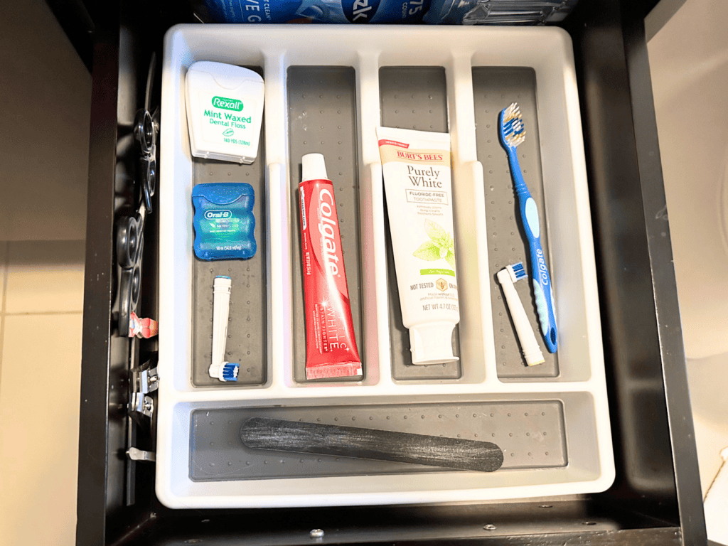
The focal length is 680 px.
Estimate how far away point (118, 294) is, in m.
0.413
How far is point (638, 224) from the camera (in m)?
0.440
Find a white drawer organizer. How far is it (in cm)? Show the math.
Position in the image: (375, 283)
Endpoints: (378, 502), (386, 28)
Size in pixels = √((386 - 378)² + (502 - 28)²) = 474 px
True size ≈ 33.7 cm
Distance = focal length · true size / size in pixels = 680 · 33.7 / 474 = 48.3 cm
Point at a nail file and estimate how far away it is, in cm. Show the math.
Position in the image: (369, 443)
Endpoints: (240, 430), (502, 458)
Size in pixels = √((502 - 240)² + (458 - 430)²) = 263 px
True size ≈ 18.3 cm
Distance = focal length · true size / size in pixels = 680 · 18.3 / 263 = 47.3 cm
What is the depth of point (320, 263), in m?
0.483
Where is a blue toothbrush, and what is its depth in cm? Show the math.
Position in the image: (531, 222)
Endpoints: (509, 107), (554, 352)
Size in pixels = √((554 - 509)² + (352 - 107)²) = 249 px
True size ≈ 18.4 cm
Distance = focal length · true size / size in pixels = 680 · 18.4 / 249 = 50.2 cm
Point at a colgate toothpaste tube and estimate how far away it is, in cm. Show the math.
Position in the image: (325, 278)
Endpoints: (311, 153), (333, 376)
Size in pixels = √((333 - 311)² + (376 - 153)²) = 224 px
True size ≈ 15.9 cm
Distance = focal length · true size / size in pixels = 680 · 15.9 / 224 = 48.3 cm
